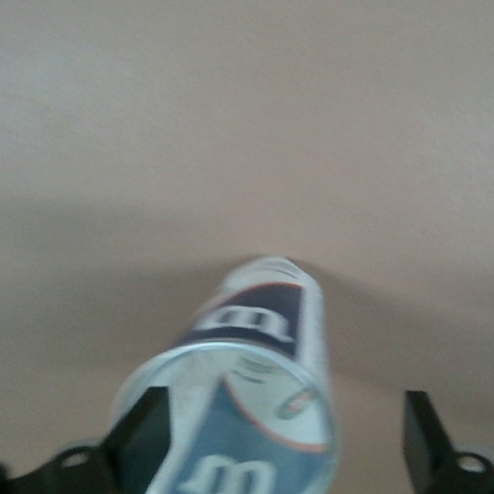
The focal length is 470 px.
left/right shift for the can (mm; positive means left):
+17
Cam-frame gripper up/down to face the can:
down
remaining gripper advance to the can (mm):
20
